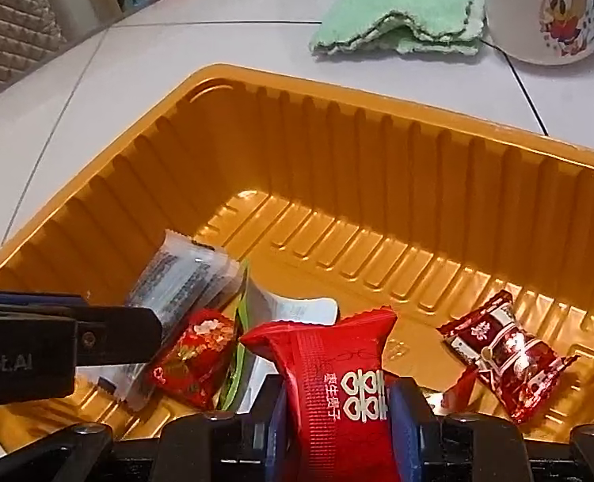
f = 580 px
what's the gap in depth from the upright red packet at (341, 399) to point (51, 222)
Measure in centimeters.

Around 14.0 centimeters deeper.

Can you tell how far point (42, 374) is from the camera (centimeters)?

Its depth is about 12.9 centimeters.

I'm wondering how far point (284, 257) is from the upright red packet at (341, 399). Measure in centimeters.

The distance is about 17.2 centimeters.

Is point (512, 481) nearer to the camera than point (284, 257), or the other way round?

It looks like point (512, 481) is nearer.

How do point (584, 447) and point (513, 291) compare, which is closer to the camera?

point (584, 447)

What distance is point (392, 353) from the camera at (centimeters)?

Somewhere near 24.9 centimeters.

